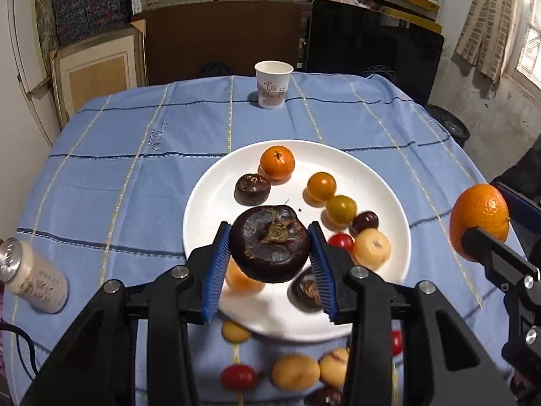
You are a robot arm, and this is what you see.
Would the dark brown wrinkled round fruit at <268, 243> need a longer hook than the dark purple fruit at <252, 189> to pull it in to the camera?
no
If the image is read out row by row starting from the top, is the paper cup reached before the dark brown wrinkled round fruit at <268, 243>?
yes
